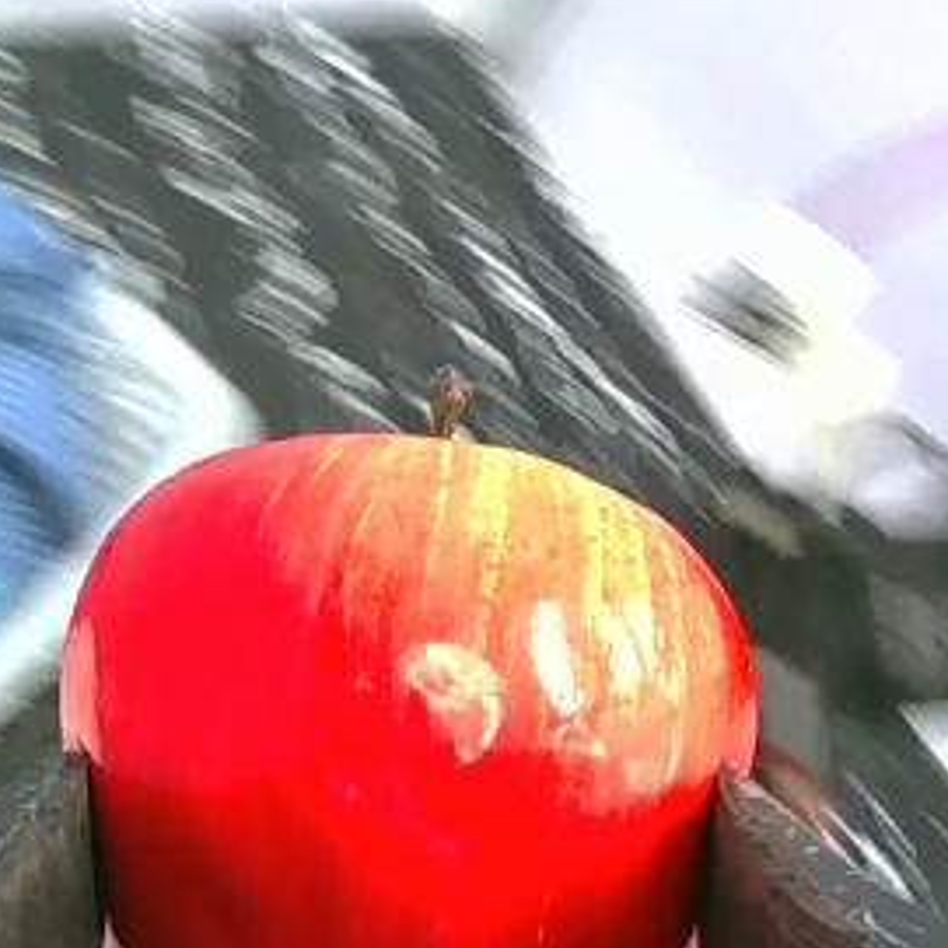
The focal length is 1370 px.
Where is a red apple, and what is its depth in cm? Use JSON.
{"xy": [411, 795], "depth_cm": 11.9}
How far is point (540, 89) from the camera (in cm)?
101.5
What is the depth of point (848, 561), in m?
0.376
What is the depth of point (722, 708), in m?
0.137
